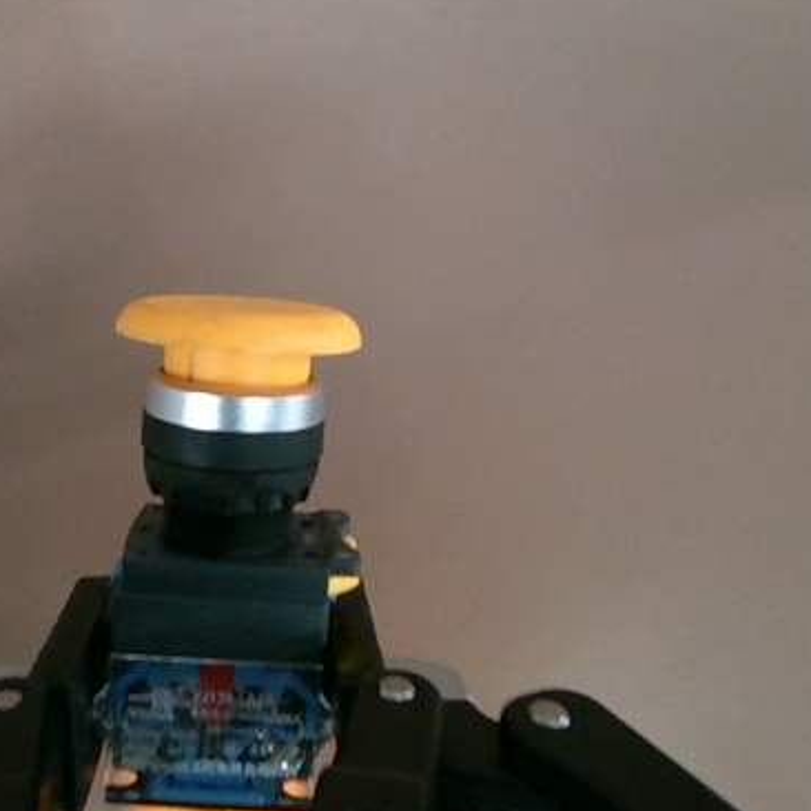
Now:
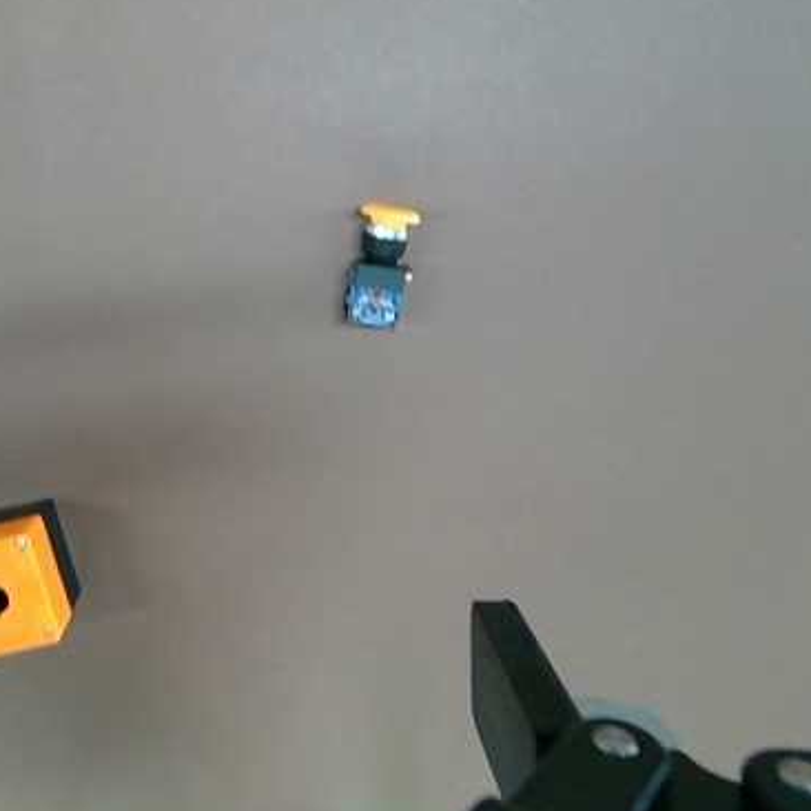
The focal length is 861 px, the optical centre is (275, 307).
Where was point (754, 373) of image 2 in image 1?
out of view
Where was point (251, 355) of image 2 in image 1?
[483, 406]
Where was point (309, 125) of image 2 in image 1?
[530, 78]
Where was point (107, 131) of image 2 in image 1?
[241, 143]
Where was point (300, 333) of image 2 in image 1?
[545, 365]
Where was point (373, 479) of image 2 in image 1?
[656, 525]
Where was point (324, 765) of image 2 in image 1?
out of view
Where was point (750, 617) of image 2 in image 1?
out of view
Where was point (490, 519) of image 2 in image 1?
[807, 541]
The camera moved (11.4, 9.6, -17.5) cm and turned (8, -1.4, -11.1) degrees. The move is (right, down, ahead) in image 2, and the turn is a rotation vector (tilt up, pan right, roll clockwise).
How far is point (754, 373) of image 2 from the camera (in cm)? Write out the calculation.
In image 1: out of view, so can't triangulate
Depth: about 58.8 cm
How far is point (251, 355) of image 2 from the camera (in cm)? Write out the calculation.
In image 1: (483, 406)
Lens distortion: small
Without the rotation = (483, 406) rotated by (-8, 1.4, 11.1) degrees = (476, 573)
Disparity in x = 476 - 251 = 225 px
Pixels from centre = 476 - 275 = 201 px
Depth = (focal length * move right - pixels from centre * move ahead) / disparity = (861 * 11.4 - 201 * (-17.5)) / 225 = (9815.4 - (-3517.5)) / 225 = 13332.9 / 225 = 59.3 cm
